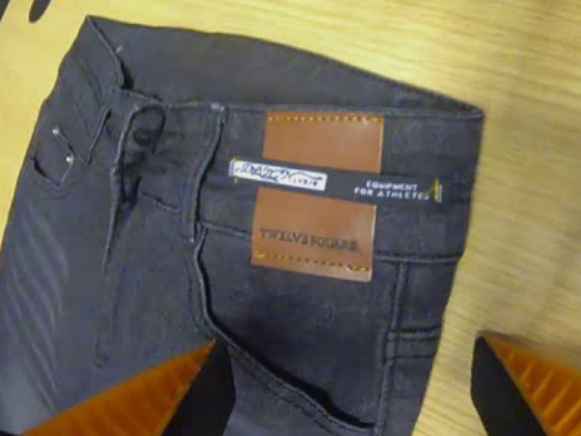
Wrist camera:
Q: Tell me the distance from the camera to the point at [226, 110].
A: Close to 0.181 metres.
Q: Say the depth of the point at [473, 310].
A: Close to 0.132 metres.
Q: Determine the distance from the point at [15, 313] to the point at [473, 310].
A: Estimated: 0.307 metres.
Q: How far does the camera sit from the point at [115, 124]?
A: It's about 0.227 metres away.
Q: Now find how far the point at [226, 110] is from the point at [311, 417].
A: Estimated: 0.133 metres.
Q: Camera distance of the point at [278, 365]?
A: Somewhere near 0.164 metres.
